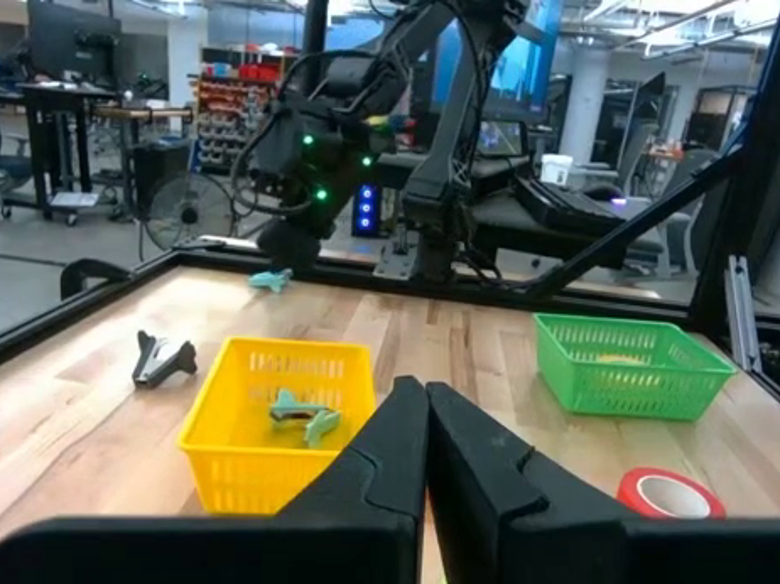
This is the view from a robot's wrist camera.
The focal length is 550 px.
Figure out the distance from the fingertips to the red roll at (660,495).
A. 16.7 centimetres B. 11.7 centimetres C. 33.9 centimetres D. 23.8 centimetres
C
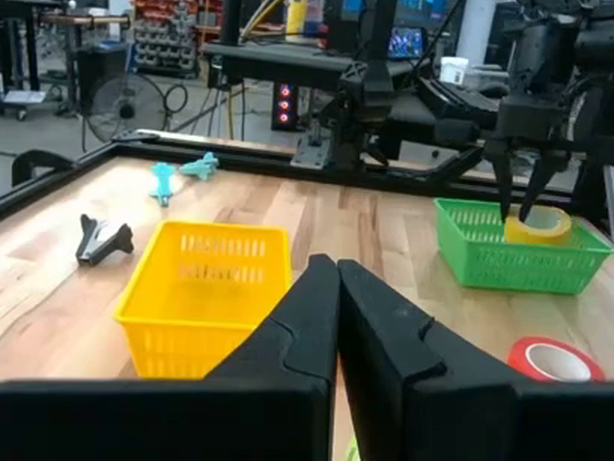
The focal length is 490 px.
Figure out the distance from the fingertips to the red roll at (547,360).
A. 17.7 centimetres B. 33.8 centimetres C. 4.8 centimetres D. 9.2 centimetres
B
